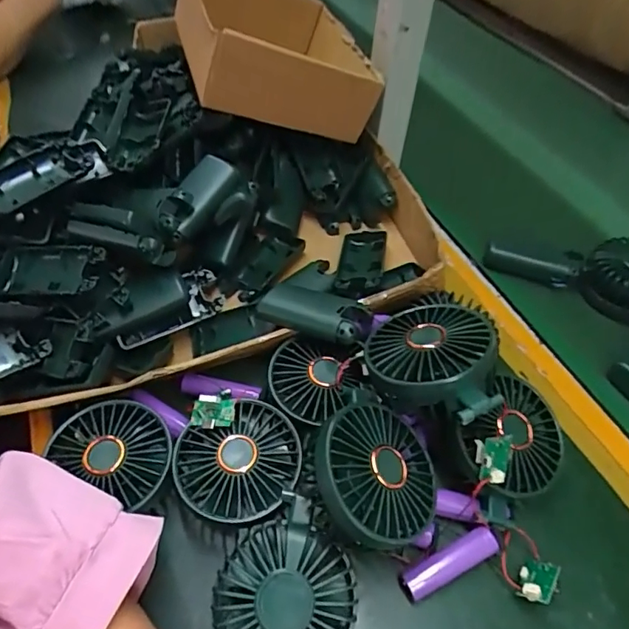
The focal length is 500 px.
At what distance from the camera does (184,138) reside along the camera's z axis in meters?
0.489

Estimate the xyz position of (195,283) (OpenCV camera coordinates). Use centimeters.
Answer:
(-10.7, -2.7, 44.7)

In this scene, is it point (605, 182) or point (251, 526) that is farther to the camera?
point (605, 182)

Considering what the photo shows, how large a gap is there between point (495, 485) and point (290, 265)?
0.278 metres

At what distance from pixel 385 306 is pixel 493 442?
0.154 metres

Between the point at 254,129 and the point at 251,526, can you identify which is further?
the point at 254,129

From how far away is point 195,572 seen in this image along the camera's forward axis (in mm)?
352

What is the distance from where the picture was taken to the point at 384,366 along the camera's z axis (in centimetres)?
33.7

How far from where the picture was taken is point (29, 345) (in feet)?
1.301

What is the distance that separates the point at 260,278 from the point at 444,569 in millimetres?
280

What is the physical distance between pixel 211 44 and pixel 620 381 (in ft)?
1.526

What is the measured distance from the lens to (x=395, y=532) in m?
0.294

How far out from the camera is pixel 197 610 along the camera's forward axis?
1.123 feet

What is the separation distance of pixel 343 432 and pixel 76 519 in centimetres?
16.2

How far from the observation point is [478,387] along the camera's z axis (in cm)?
31.1

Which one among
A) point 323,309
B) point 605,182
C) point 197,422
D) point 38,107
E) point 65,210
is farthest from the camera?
point 605,182

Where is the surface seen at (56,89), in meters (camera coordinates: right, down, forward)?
(-0.394, -0.344, 0.763)

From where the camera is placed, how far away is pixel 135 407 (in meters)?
0.370

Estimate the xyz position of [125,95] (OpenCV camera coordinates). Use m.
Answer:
(-0.186, -0.216, 0.491)

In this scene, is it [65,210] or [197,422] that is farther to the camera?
[65,210]

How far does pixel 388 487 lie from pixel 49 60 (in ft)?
2.639

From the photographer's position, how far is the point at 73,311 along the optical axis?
395mm

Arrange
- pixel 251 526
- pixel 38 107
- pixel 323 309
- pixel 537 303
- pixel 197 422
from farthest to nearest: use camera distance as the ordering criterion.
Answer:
pixel 38 107 > pixel 537 303 > pixel 323 309 > pixel 197 422 > pixel 251 526
